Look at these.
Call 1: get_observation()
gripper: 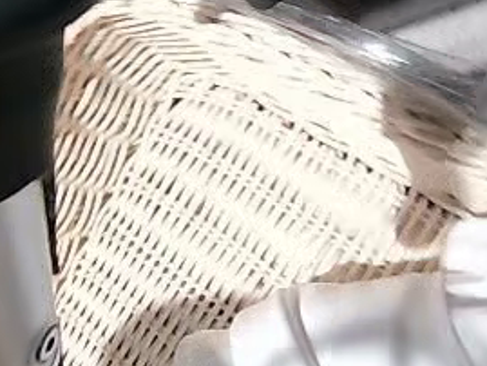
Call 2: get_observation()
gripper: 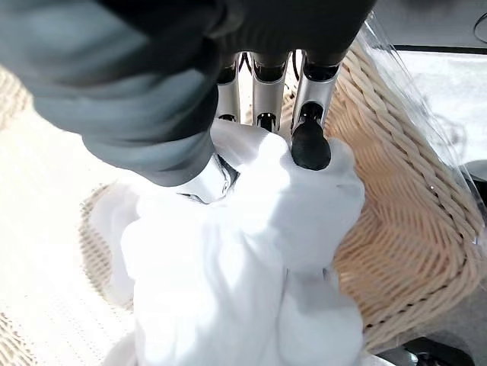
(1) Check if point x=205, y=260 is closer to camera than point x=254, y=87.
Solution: Yes.
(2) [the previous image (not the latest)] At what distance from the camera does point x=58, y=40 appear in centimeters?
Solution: 6.5 centimeters.
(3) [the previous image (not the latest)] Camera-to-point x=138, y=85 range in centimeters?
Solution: 28.8 centimeters.
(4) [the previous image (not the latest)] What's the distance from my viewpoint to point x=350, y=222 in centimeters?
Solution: 26.2 centimeters.
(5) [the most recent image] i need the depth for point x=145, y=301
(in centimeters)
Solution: 11.4 centimeters.
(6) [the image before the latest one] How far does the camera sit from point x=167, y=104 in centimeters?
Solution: 28.7 centimeters.
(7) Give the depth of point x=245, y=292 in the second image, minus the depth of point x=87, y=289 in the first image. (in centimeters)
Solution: -18.6 centimeters.
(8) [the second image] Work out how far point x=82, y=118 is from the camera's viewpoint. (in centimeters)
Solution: 6.1 centimeters.
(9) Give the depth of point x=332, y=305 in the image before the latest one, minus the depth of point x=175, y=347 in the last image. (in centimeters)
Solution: 12.0 centimeters.
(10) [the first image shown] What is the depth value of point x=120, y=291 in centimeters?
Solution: 28.9 centimeters.
